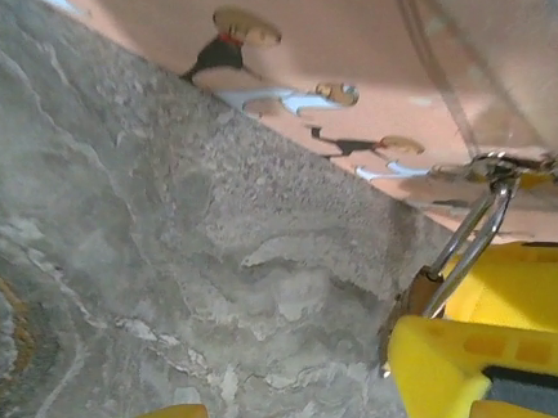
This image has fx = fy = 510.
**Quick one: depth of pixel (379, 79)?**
0.108 metres or so.

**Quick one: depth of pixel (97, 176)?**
0.113 metres or so.

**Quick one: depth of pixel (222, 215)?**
0.137 metres or so.

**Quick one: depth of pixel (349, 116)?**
0.130 metres or so.

